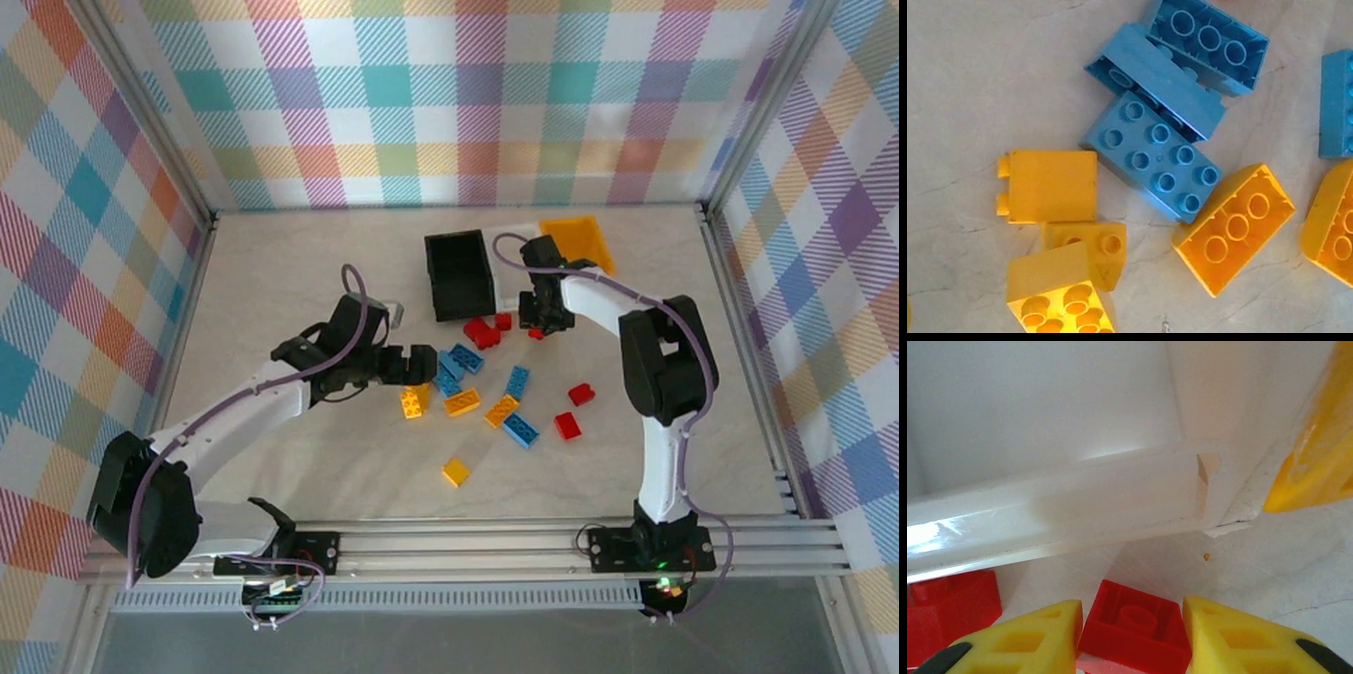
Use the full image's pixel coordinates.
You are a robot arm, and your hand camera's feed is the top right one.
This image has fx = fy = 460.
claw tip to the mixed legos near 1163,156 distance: 12.5 centimeters
